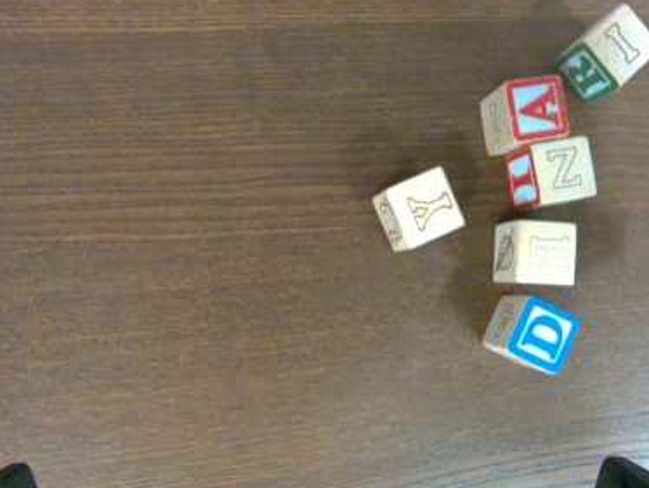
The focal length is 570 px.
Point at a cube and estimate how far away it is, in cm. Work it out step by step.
Pixel: (603, 59)
Edges: (587, 32), (629, 78)
Span in pixels = √((629 − 587)² + (78 − 32)²) = 62 px
Physical span ≈ 3.1 cm
Distance from the camera = focal length × physical span / span in pixels = 570 × 3.1 / 62 = 28.5 cm
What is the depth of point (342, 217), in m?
0.29
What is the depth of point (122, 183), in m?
0.28
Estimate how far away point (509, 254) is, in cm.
28.3
